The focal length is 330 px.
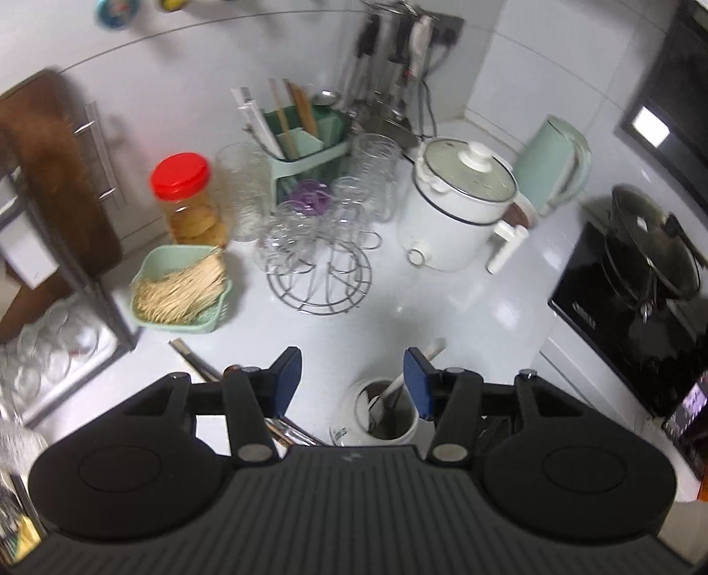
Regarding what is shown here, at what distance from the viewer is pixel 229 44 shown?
1.190 feet

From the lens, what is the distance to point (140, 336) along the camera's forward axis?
416 millimetres

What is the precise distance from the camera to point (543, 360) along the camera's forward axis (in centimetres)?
57.3

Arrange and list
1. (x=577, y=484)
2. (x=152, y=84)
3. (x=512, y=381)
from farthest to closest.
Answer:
(x=512, y=381)
(x=152, y=84)
(x=577, y=484)

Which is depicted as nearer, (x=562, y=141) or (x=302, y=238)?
(x=302, y=238)

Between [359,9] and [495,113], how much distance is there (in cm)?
67.5

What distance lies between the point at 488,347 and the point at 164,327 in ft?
1.596

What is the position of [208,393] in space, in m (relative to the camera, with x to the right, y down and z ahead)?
(-0.044, 0.035, 0.089)

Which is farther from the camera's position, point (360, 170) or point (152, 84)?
point (360, 170)

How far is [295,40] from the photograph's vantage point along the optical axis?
0.432 m

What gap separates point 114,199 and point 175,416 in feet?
1.367

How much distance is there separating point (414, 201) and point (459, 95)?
2.140 ft

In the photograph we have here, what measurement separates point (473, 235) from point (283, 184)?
1.030ft

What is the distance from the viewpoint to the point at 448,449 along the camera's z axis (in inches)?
2.38

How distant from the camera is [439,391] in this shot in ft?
0.341

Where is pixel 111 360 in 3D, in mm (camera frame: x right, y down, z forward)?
(-354, 121, 378)

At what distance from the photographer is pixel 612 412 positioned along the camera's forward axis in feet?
1.558

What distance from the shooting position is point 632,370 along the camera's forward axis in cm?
51.2

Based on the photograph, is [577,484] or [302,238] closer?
[577,484]

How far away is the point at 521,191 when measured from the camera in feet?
2.424

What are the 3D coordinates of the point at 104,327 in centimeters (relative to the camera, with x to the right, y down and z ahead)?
(-38.1, 7.7, 39.7)

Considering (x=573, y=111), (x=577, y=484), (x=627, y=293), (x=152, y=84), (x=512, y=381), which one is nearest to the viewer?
(x=577, y=484)

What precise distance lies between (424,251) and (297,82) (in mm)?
371
